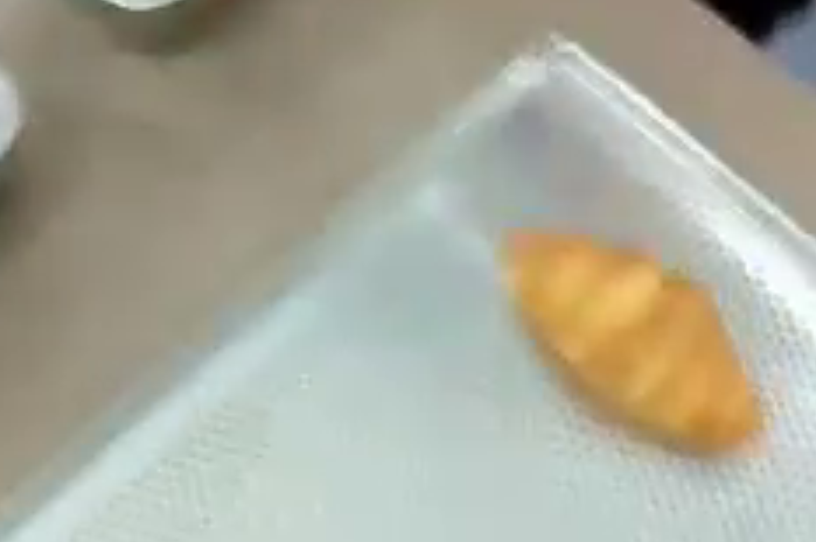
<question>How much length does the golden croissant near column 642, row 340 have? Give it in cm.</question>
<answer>I'd put the golden croissant near column 642, row 340 at 14.1 cm.</answer>
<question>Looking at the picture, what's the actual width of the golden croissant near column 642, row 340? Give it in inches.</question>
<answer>Looks like 2.8 in.</answer>
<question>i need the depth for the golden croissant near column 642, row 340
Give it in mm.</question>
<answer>Approximately 559 mm.</answer>
